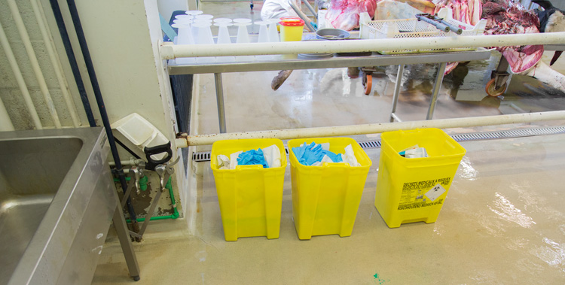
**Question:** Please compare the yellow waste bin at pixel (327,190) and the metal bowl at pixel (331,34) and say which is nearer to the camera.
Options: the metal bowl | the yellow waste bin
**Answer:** the yellow waste bin

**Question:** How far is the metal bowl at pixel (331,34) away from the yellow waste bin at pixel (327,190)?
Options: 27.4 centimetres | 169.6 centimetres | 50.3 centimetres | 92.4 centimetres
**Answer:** 92.4 centimetres

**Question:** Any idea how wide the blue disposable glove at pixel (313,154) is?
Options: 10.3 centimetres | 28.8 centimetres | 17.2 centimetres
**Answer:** 10.3 centimetres

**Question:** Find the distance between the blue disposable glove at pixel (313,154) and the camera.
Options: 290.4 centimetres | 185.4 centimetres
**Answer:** 185.4 centimetres

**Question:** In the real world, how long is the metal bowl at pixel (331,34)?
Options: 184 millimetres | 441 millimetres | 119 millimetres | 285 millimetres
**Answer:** 184 millimetres

